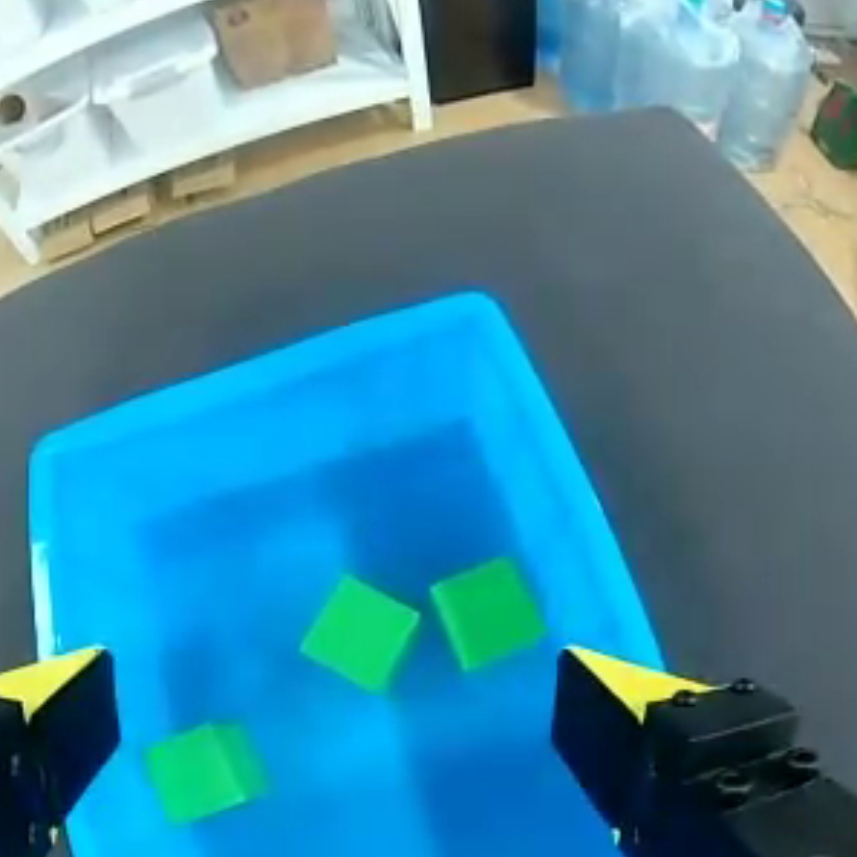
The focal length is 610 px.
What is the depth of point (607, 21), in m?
1.070
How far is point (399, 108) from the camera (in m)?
1.476
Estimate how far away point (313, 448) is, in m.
0.234
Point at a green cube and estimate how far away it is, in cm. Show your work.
Location: (359, 636)
Edge pixels: (321, 612), (402, 656)
Size in the image = sqrt((402 - 321)^2 + (656 - 612)^2) = 92 px
Actual size: about 3.0 cm
Depth = focal length * actual size / size in the image = 610 * 3.0 / 92 = 19.9 cm
